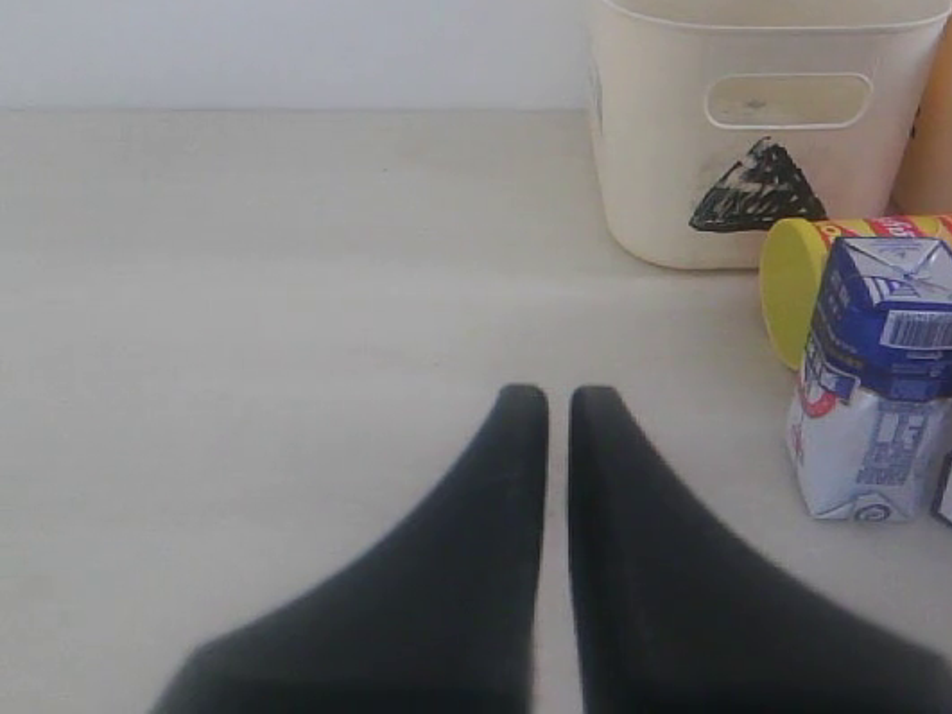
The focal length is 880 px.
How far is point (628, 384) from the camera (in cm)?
42.4
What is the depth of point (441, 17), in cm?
65.2
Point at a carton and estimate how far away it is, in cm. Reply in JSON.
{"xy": [879, 375], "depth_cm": 30.9}
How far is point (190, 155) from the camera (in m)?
0.619
